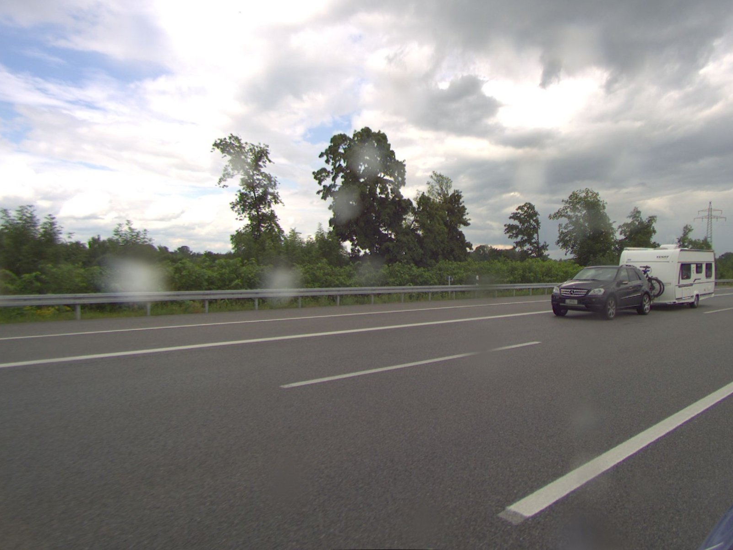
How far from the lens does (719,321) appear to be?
1310 centimetres

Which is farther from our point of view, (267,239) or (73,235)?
(267,239)

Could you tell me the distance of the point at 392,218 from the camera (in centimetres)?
3108

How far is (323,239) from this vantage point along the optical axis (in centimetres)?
2817

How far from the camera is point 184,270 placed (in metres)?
18.9

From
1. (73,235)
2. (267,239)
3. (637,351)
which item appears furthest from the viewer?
(267,239)

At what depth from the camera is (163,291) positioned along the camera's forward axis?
746 inches

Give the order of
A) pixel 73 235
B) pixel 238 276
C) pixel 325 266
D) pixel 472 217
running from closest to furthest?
1. pixel 73 235
2. pixel 238 276
3. pixel 325 266
4. pixel 472 217

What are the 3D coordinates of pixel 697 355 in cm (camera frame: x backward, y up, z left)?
(-778, -137, -587)

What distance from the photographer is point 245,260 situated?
870 inches

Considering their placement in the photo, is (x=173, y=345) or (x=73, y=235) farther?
(x=73, y=235)

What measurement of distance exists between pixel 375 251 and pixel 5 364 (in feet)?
86.1

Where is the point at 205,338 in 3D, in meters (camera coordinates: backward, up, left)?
(-10.14, -1.32, 3.49)

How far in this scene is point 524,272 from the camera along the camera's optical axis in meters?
33.1

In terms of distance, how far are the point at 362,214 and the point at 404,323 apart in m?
19.9

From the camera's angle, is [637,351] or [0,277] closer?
[637,351]

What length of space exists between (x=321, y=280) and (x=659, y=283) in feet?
49.3

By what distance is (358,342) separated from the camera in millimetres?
9382

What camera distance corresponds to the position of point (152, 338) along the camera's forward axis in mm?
9992

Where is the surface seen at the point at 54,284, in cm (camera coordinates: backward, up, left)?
(-1697, -32, 1119)

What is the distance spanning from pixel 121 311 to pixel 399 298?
12.9m

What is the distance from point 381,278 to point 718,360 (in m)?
19.1

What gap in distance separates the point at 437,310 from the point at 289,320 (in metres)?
5.65
